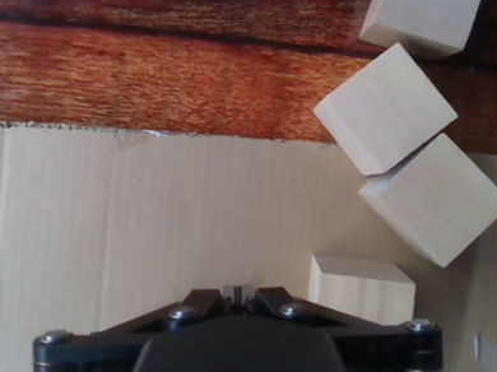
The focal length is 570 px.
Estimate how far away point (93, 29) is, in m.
0.424
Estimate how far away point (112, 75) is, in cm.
42.4
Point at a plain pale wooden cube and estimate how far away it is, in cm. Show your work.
Pixel: (436, 198)
Edges: (402, 163), (475, 238)
Apparent span = √((475 − 402)² + (238 − 163)²) = 105 px
Real span ≈ 6.4 cm
Depth = focal length × real span ÷ apparent span = 570 × 6.4 ÷ 105 = 34.7 cm
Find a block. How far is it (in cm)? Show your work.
Pixel: (385, 111)
Edges: (341, 146), (427, 78)
Apparent span = √((427 − 341)² + (146 − 78)²) = 110 px
Real span ≈ 7.3 cm
Depth = focal length × real span ÷ apparent span = 570 × 7.3 ÷ 110 = 37.8 cm
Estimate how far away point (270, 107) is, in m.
0.425
